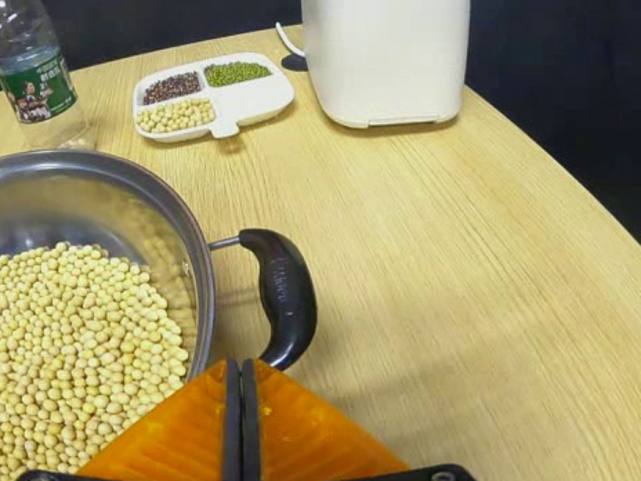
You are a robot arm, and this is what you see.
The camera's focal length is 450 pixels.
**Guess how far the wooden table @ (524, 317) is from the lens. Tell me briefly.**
Its depth is about 22.4 cm.

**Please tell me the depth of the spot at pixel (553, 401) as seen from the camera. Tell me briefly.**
I'd say 18.6 cm.

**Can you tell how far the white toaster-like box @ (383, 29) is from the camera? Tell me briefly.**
28.4 cm, roughly.

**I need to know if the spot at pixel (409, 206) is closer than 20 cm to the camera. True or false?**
False

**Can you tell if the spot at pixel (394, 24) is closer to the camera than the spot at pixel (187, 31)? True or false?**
True

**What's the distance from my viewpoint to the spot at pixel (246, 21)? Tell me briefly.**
58.5 cm.

